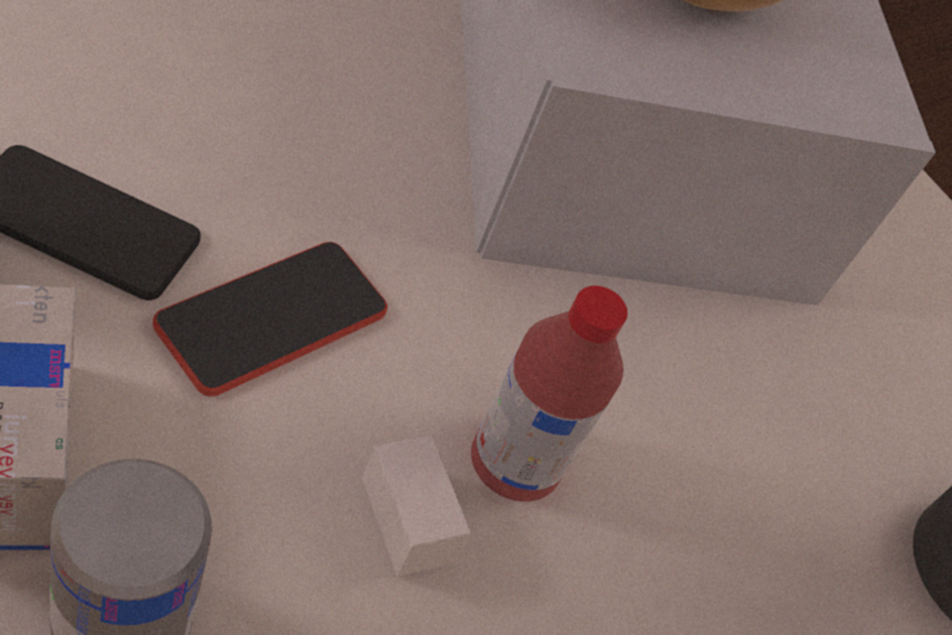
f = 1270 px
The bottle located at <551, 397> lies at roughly 70.9 centimeters from the camera.
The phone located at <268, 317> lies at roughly 81.9 centimeters from the camera.
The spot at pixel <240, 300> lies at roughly 82.1 centimeters from the camera.
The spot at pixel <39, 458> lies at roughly 64.1 centimeters from the camera.
